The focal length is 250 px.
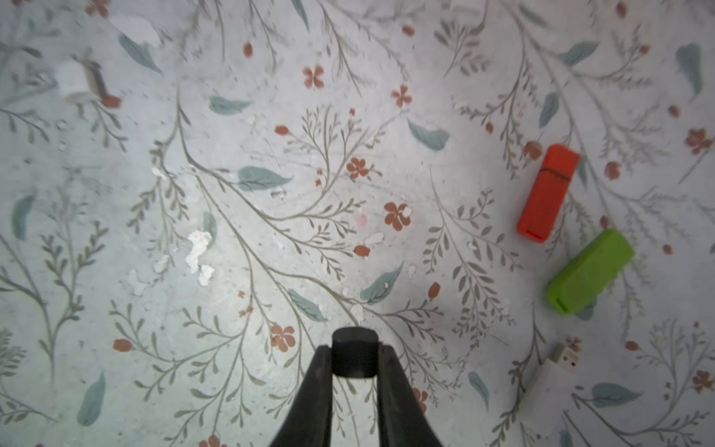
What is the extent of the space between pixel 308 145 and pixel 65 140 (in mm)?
142

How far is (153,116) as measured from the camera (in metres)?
0.148

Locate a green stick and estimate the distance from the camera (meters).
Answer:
(589, 273), 0.148 meters

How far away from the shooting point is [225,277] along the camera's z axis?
0.148 metres

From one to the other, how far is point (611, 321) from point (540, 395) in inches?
2.57

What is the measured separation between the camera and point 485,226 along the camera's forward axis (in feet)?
0.509

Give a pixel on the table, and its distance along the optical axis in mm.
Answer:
(231, 216), 149 mm

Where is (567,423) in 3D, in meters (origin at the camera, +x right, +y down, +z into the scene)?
(0.132, 0.118, 0.154)

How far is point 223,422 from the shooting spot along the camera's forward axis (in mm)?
146

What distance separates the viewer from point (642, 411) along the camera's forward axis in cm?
15.6

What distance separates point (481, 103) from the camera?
157mm

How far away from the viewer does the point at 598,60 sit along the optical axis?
0.160 m

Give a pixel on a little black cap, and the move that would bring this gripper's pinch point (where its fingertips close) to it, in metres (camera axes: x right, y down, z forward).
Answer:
(354, 365), offset (-0.001, -0.001, -0.005)

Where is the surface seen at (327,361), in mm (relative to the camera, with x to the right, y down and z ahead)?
(-9, 45, 85)

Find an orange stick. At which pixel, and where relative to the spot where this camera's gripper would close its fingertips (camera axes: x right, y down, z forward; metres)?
[547,194], offset (0.115, -0.064, 0.054)

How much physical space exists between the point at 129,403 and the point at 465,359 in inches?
7.86

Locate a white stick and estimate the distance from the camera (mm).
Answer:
(547, 374), 147 mm

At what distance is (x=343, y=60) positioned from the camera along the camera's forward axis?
0.504ft

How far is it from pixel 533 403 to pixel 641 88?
0.648 feet
